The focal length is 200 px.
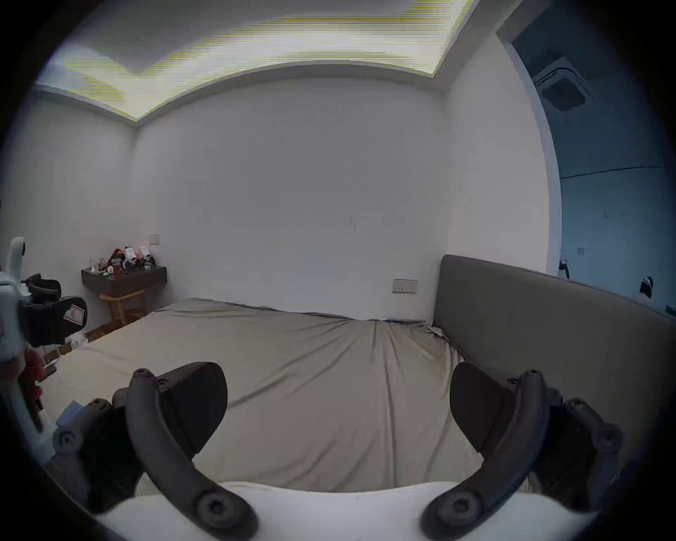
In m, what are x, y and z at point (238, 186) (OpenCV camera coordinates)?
(-0.718, -0.612, 1.249)

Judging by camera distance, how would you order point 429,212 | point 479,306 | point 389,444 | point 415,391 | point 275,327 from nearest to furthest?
point 389,444
point 415,391
point 479,306
point 275,327
point 429,212

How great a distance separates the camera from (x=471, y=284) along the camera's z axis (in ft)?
2.935

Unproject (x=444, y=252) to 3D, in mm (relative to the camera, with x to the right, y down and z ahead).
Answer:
(757, -129, 1283)

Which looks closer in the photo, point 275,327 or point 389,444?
point 389,444

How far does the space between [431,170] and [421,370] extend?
1256mm

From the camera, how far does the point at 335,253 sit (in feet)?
4.291

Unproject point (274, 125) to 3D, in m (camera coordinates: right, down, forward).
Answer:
(-0.464, -1.067, 1.171)

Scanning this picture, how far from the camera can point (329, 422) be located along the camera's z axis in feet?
1.633

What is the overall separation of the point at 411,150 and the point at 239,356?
1606mm

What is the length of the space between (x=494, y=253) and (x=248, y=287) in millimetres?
1541

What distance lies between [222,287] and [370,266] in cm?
111.3

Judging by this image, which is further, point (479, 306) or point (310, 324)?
point (310, 324)

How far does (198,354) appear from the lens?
711mm

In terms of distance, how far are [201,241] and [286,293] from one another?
803 mm

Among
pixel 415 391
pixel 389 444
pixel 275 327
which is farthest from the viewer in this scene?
pixel 275 327

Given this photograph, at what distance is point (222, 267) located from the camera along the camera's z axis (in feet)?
4.412

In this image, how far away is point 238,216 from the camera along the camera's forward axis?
50.52 inches

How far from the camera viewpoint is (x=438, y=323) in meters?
1.215

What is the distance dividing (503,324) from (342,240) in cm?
102.5

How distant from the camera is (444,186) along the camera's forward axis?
1.208 meters

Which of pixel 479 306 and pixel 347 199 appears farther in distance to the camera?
pixel 347 199

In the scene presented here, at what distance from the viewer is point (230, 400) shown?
51.3 cm
